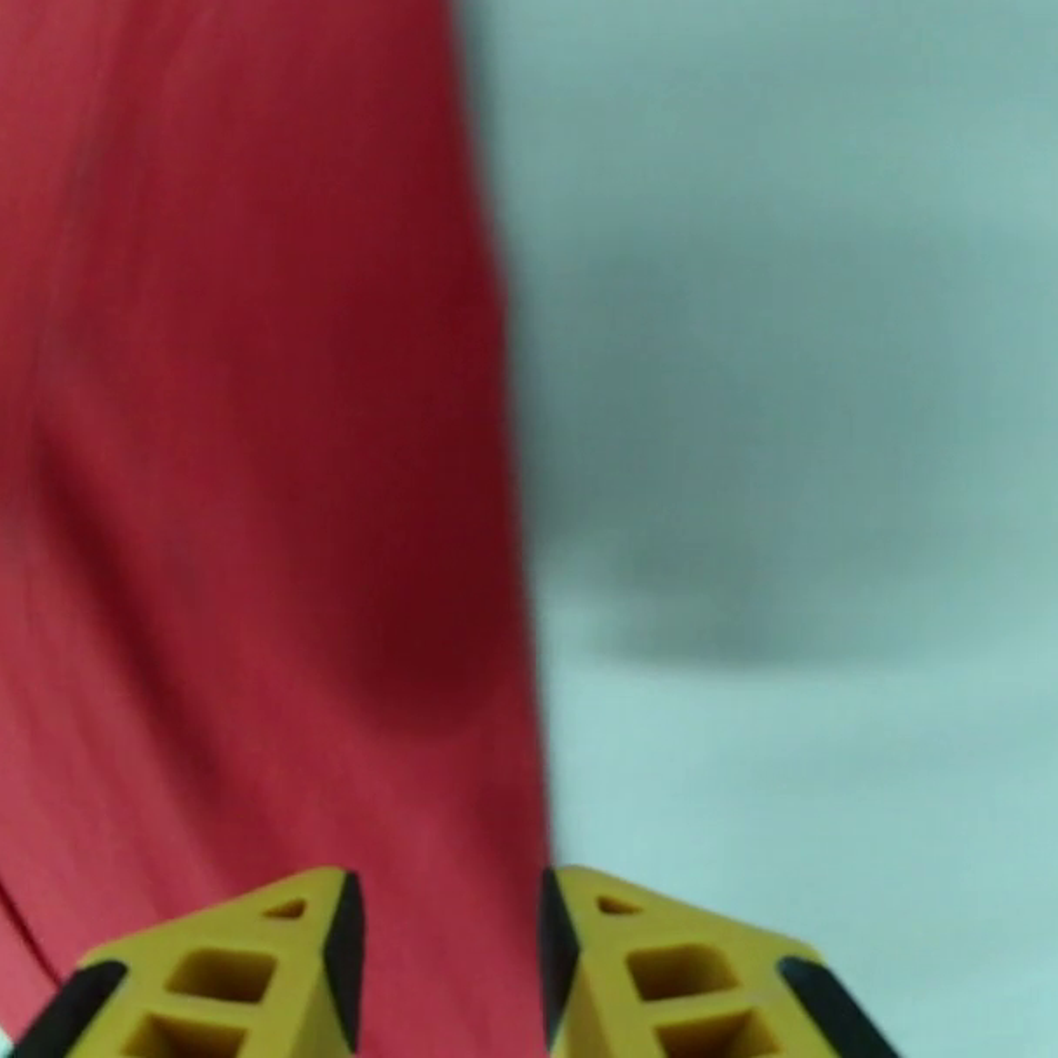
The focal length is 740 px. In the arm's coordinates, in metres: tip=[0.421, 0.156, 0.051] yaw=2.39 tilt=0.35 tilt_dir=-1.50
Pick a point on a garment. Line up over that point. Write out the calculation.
Garment: pixel (145, 549)
Where the gripper would land: (532, 769)
Gap right in the picture ≈ -0.074 m
Gap up in the picture ≈ 0.036 m
Picture right, in the arm's axes = (cos(yaw), sin(yaw)) = (cos(2.39), sin(2.39)) = (-0.731, 0.683)
Picture up, in the arm's axes = (-sin(yaw), cos(yaw)) = (-0.683, -0.731)
Move = gap right · picture right + gap up · picture up = -0.074 · (-0.731, 0.683) + 0.036 · (-0.683, -0.731) = (0.030, -0.077) m
New position = tip + move = (0.421, 0.156) + (0.030, -0.077) = (0.451, 0.079) m
Length of the move = √(0.030² + (-0.077)²) = 0.083 m
Lined up already (within 0.02 m)? 0.083 ≥ 0.02, so no
